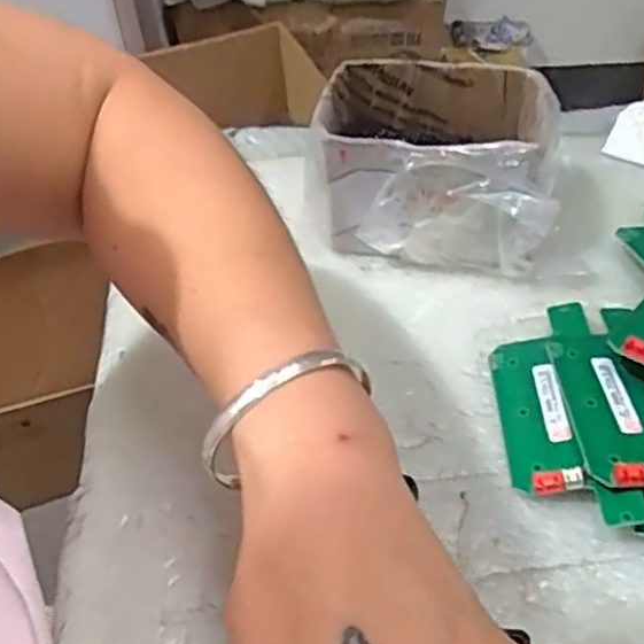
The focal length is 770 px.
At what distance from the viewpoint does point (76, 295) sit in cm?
116.6

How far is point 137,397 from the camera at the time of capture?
1.309 feet

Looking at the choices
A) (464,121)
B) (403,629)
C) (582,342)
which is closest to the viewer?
(403,629)

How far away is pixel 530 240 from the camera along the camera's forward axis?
41.4 cm

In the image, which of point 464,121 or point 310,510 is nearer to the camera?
point 310,510

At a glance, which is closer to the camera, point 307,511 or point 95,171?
point 307,511

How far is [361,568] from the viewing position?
193 millimetres

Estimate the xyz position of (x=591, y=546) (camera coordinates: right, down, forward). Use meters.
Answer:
(0.118, 0.098, 0.322)

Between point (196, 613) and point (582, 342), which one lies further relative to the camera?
point (582, 342)

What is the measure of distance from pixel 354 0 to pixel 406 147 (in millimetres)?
1228

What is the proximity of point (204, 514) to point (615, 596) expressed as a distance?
18.2 centimetres

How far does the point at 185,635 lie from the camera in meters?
0.31

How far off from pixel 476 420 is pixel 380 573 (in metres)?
0.19

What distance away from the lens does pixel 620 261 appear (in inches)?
17.59

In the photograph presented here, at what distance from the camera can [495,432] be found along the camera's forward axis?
1.199 ft

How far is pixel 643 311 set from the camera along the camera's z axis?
0.40 m

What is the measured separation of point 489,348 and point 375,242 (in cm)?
9.5

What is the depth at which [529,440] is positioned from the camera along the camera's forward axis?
0.36 m

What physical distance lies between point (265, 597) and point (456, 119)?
0.36 meters

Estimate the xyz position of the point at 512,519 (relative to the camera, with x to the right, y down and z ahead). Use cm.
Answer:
(8.5, 8.8, 33.2)

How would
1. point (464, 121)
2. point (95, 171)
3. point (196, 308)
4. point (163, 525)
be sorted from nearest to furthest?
point (196, 308), point (95, 171), point (163, 525), point (464, 121)

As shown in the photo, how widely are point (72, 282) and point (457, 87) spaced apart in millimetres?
821

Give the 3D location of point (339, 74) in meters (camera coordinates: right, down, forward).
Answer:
(0.011, -0.145, 0.462)
